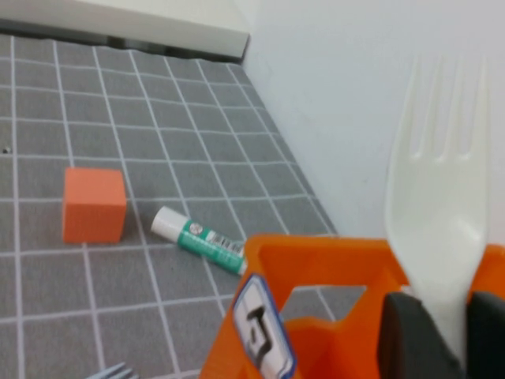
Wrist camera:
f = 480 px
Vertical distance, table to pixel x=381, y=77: 127 millimeters
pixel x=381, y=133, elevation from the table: 94 millimeters
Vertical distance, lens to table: 257 millimeters
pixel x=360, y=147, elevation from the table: 69 millimeters
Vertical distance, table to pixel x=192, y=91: 0 millimeters
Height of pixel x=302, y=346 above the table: 44 millimeters
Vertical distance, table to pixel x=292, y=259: 127 millimeters
